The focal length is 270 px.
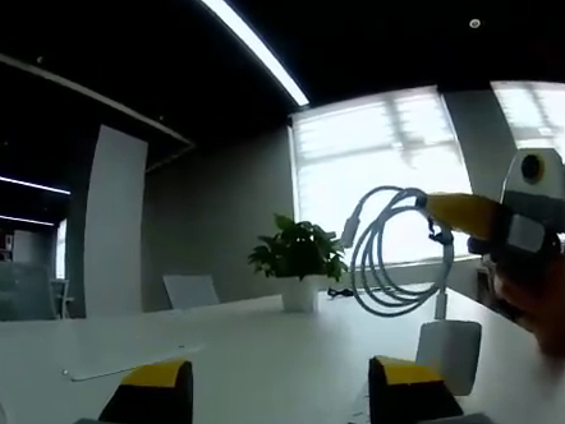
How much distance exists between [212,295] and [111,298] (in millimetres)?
1756

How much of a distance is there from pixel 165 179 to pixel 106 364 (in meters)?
4.132

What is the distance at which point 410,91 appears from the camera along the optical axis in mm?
2556

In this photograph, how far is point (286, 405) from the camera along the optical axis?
0.224 m

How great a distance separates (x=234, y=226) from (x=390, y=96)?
2374 millimetres

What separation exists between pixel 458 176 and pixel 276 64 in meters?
1.943

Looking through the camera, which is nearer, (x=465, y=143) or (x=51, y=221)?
(x=465, y=143)

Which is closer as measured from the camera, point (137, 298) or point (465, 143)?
point (465, 143)

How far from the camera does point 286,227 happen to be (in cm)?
109.4

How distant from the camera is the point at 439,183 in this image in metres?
2.275

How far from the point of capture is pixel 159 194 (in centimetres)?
404.3

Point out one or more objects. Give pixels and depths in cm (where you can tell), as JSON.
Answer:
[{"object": "coiled white charger cable", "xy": [384, 258]}, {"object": "white desk", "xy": [237, 345], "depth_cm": 49.1}, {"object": "white charger block", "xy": [450, 353]}, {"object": "potted plant", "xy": [298, 254], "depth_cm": 99.9}]

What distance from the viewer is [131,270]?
2901 millimetres

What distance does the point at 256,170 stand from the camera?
3234mm

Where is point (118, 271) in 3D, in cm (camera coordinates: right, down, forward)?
(-194.0, 66.1, 272.0)

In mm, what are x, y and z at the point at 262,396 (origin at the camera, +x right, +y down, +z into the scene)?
(-21, 201, 247)

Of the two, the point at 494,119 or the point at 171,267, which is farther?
the point at 171,267

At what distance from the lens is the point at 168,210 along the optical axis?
3861 mm
